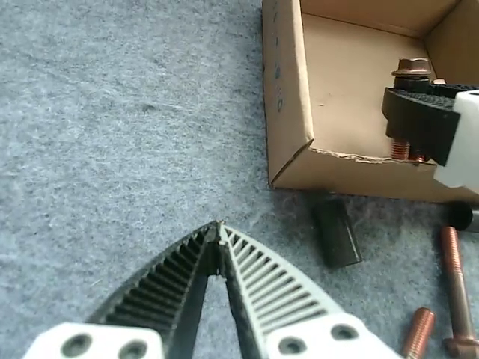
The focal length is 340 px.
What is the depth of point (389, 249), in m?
0.198
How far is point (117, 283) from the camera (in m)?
0.157
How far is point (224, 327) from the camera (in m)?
0.160
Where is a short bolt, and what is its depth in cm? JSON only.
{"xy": [417, 332], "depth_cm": 17.4}
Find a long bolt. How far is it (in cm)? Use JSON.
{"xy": [454, 284], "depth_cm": 19.0}
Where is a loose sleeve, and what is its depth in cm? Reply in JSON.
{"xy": [337, 234], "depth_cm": 17.9}
